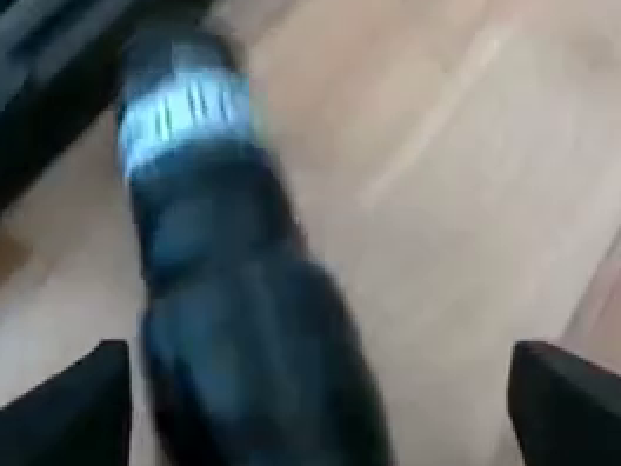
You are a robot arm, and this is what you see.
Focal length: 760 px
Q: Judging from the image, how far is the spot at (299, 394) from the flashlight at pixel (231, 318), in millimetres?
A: 14 mm
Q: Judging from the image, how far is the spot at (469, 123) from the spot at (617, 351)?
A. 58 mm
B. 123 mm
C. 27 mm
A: A. 58 mm
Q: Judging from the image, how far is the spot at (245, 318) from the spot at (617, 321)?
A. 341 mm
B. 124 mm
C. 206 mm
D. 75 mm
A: D. 75 mm
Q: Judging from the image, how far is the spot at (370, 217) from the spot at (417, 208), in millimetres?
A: 10 mm
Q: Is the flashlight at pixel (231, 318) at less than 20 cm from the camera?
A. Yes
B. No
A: A. Yes
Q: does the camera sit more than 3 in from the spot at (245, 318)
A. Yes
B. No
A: A. Yes
